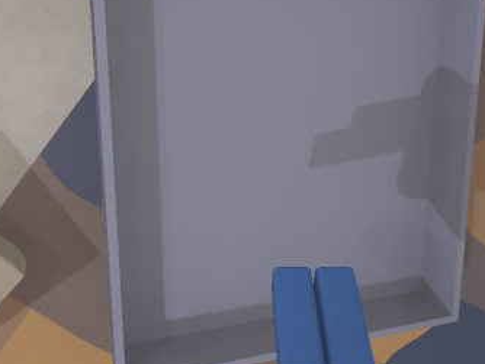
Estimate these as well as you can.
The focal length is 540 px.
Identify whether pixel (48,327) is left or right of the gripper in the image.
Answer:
left
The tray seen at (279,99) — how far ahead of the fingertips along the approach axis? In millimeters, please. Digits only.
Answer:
67
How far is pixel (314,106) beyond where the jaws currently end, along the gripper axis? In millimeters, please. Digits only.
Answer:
69
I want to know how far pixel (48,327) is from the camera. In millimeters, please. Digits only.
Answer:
174
